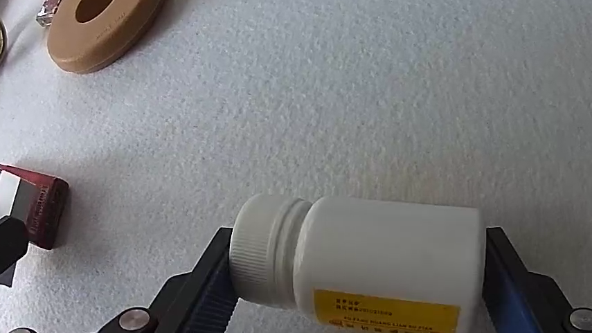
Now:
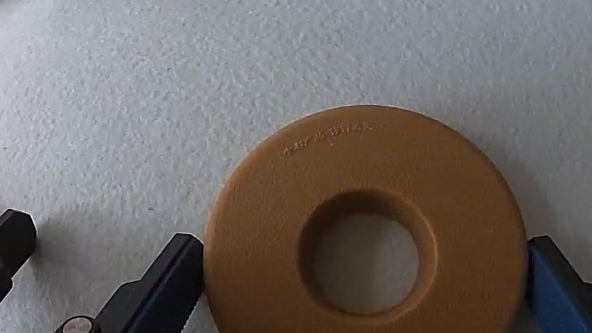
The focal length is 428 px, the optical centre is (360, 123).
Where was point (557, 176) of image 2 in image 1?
[509, 36]
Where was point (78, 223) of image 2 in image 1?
[138, 157]
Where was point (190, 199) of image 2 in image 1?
[224, 113]
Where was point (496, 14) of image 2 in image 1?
out of view
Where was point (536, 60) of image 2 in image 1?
out of view
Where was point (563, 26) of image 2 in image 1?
out of view
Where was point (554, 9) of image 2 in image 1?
out of view
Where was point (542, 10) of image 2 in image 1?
out of view
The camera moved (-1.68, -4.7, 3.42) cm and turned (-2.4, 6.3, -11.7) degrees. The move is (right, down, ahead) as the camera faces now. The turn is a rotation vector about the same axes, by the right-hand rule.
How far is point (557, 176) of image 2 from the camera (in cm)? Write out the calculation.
Same point in image 1: (509, 36)
Lens distortion: too large to triangulate
Depth by eye ≈ 12.7 cm
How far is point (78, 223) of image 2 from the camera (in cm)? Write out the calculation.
Same point in image 1: (138, 157)
Lens distortion: too large to triangulate
Depth by eye ≈ 11.9 cm
